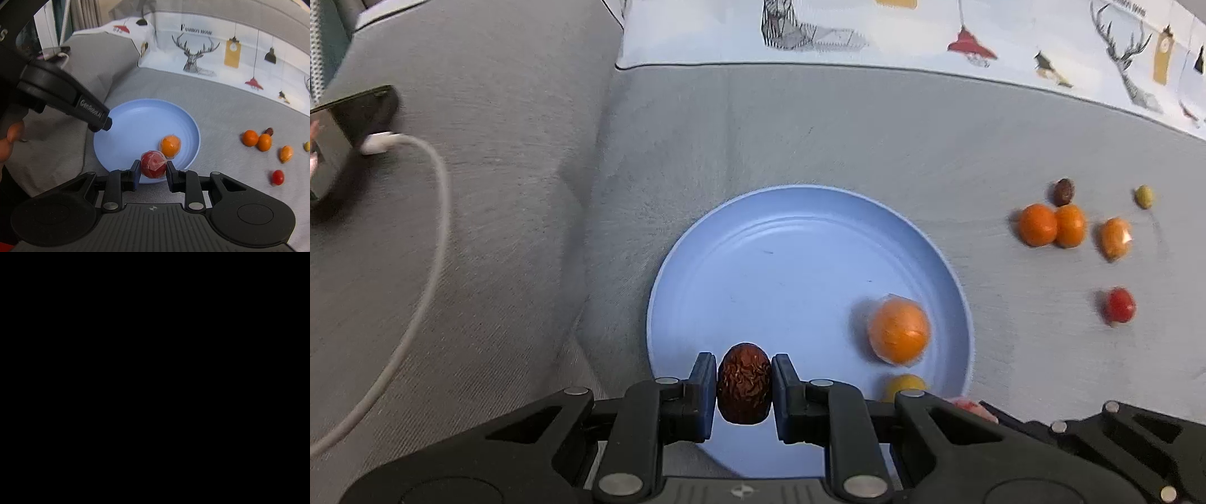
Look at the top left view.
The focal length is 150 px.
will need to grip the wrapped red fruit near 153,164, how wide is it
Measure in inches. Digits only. 0.9
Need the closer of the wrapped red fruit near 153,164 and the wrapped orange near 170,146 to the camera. wrapped red fruit
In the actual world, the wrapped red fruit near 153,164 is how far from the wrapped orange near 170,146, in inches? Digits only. 4.3
